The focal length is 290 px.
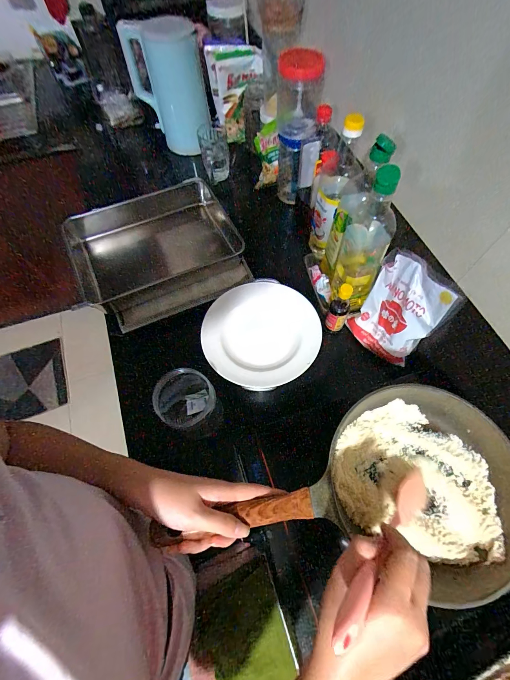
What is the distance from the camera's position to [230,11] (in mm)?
910

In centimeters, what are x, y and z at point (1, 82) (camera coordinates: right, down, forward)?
(-108.6, -109.5, 136.9)

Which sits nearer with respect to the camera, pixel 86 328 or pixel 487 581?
pixel 487 581

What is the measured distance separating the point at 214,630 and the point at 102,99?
1.47 metres

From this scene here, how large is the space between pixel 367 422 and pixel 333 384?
23.7 centimetres

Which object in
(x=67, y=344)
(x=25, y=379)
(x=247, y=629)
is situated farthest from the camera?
(x=67, y=344)

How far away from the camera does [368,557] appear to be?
23.5 centimetres

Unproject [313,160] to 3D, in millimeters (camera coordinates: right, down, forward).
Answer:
(144, -420, 707)

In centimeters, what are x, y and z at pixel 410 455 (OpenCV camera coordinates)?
(22.5, 16.9, 39.0)

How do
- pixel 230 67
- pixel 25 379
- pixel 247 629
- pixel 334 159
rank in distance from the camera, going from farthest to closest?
pixel 25 379 > pixel 230 67 > pixel 334 159 > pixel 247 629

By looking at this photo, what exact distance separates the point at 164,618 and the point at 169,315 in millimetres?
508

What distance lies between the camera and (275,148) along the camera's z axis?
775 millimetres

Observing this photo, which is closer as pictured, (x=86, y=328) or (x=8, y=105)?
(x=8, y=105)

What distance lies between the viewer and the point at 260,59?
83.3 cm

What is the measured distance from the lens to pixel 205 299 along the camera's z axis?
66.3 cm

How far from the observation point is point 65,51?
119.4cm

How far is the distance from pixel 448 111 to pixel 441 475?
0.49 meters

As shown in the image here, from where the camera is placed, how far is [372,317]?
0.59 meters

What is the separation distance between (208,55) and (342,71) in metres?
0.54

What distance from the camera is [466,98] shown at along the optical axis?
0.37m

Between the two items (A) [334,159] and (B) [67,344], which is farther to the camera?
(B) [67,344]

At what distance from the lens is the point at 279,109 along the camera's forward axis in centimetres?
71.3

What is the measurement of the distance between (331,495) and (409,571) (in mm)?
121
